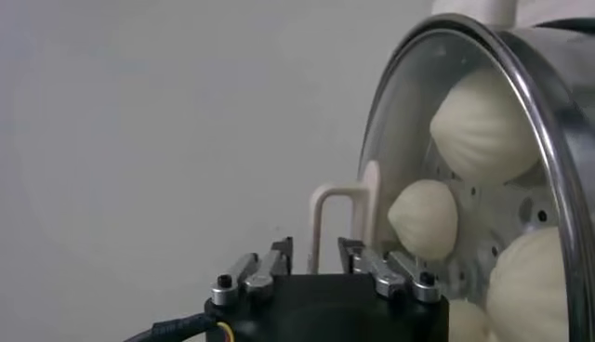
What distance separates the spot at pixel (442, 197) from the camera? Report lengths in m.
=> Approximately 0.278 m.
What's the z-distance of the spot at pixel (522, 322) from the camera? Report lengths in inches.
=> Approximately 5.6 in.
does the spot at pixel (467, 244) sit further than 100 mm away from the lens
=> Yes.
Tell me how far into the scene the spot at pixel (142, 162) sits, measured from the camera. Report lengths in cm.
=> Approximately 52.1 cm.
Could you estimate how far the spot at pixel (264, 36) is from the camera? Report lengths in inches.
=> Approximately 19.3 in.
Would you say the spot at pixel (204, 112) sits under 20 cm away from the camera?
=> No.
